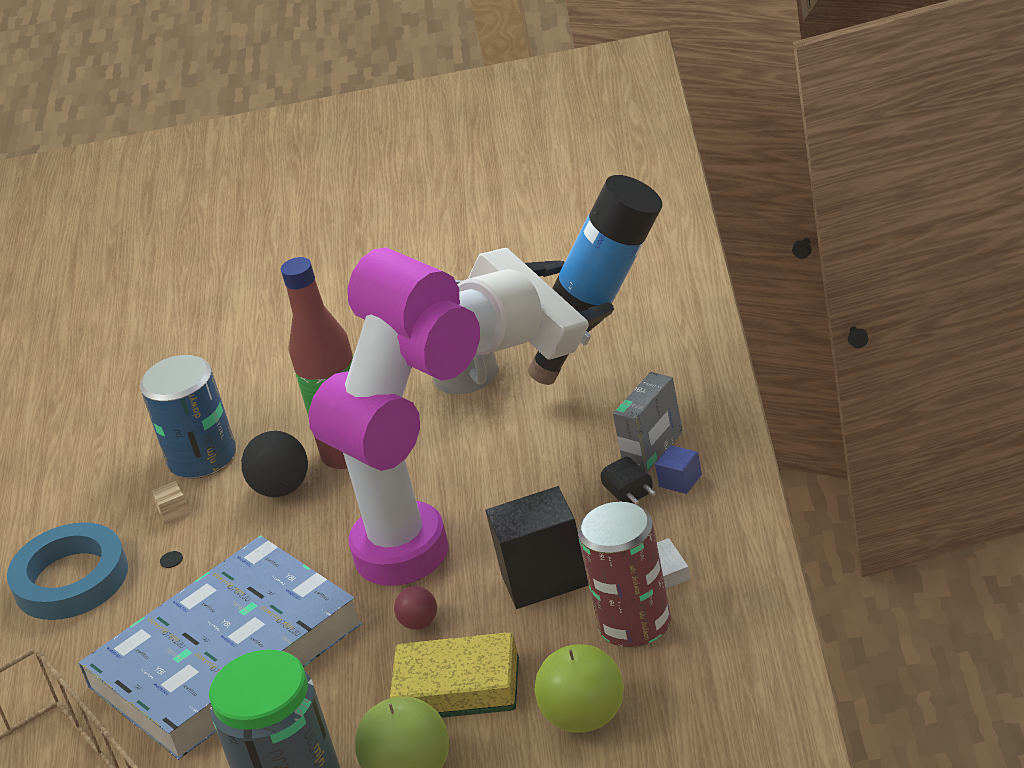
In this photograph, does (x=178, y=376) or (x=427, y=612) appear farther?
(x=178, y=376)

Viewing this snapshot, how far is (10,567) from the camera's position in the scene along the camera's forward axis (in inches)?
89.94

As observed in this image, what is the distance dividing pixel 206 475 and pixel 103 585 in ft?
0.611

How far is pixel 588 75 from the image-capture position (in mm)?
2898

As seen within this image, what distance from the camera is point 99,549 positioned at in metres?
2.300

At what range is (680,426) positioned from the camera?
229.1 cm

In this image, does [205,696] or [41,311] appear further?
[41,311]

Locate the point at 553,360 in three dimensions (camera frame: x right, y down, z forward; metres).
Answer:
(0.042, -0.024, 2.327)

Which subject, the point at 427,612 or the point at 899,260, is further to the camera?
the point at 899,260

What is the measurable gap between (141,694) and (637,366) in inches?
24.90

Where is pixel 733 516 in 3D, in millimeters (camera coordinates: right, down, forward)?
(209, 125, 2184)

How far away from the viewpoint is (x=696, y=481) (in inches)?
87.90

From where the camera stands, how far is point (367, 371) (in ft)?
6.880

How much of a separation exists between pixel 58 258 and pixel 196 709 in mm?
886

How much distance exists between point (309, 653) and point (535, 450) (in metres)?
0.336

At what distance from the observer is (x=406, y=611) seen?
211.5 centimetres

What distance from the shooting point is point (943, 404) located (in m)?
3.201
